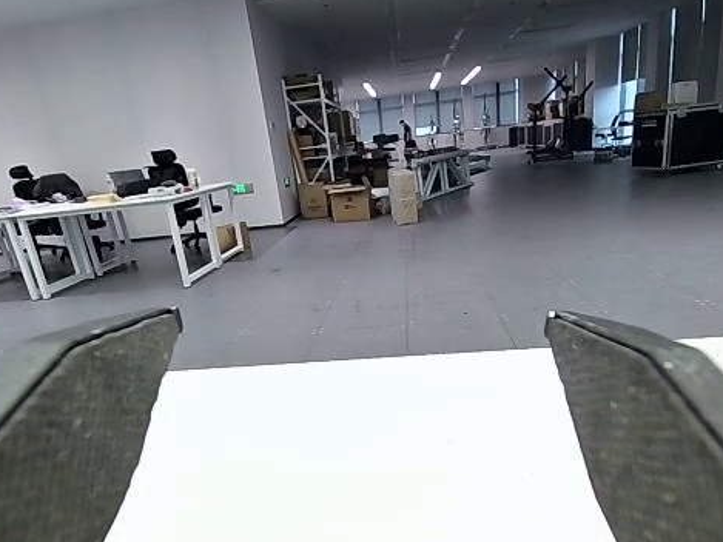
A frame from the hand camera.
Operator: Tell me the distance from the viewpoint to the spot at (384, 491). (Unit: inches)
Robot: 11.9 inches
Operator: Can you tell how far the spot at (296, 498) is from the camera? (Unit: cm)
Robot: 30.8 centimetres
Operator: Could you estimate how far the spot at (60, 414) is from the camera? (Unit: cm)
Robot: 6.3 centimetres
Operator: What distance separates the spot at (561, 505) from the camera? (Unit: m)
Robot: 0.274 metres
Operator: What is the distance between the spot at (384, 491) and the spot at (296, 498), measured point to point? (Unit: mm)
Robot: 60 millimetres
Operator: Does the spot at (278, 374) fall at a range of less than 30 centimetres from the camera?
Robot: no
